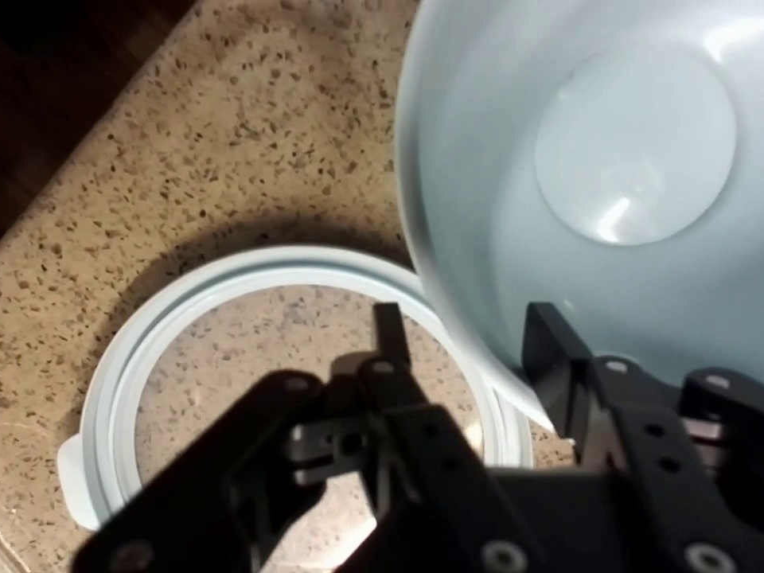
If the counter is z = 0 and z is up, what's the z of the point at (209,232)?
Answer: About 0.0 cm
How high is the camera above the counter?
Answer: About 23.6 cm
